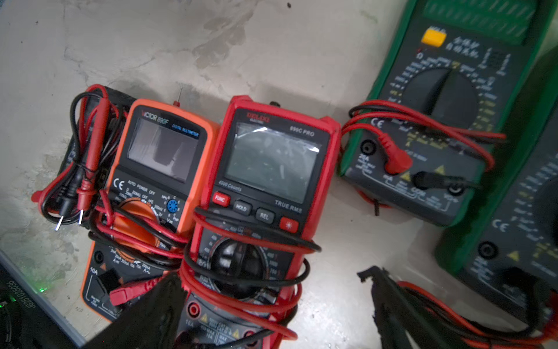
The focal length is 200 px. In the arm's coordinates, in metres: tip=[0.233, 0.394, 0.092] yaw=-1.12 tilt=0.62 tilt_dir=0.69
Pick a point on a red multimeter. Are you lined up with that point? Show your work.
Red multimeter: pixel (265, 169)
Where the gripper would land, going straight down: (283, 267)
Gap right in the image ≈ -0.012 m
Gap up in the image ≈ 0.058 m
Image right, in the arm's axes = (cos(yaw), sin(yaw)) = (cos(-1.12), sin(-1.12)) = (0.436, -0.900)
Image up, in the arm's axes = (-sin(yaw), cos(yaw)) = (0.900, 0.436)
Move = gap right · image right + gap up · image up = -0.012 · (0.436, -0.900) + 0.058 · (0.900, 0.436) = (0.047, 0.036) m
Goal = tip + move = (0.233, 0.394) + (0.047, 0.036) = (0.280, 0.430) m
Length of the move = √(0.047² + 0.036²) = 0.059 m
Lined up (within 0.02 m)? 0.059 ≥ 0.02, so no
